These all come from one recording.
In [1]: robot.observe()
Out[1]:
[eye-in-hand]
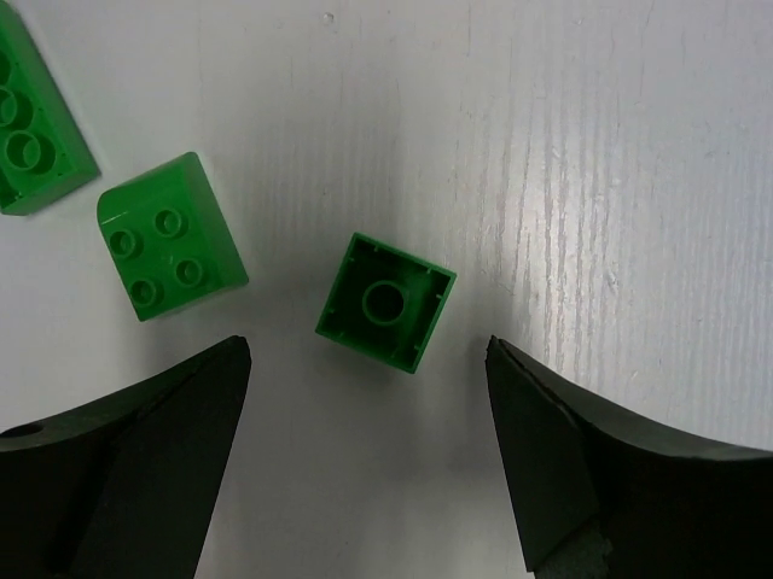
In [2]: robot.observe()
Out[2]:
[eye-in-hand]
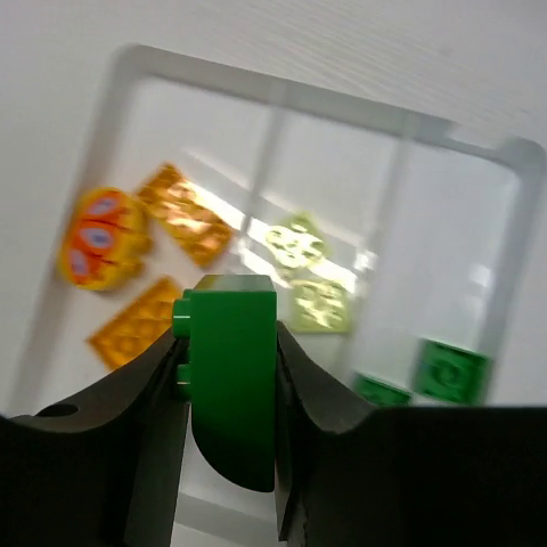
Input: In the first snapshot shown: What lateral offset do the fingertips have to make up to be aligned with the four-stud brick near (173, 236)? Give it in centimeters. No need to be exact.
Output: Left: 6 centimetres
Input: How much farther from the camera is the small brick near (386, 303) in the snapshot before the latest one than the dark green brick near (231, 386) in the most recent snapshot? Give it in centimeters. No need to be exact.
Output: 4 centimetres
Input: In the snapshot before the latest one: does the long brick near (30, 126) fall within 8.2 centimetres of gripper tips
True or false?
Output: False
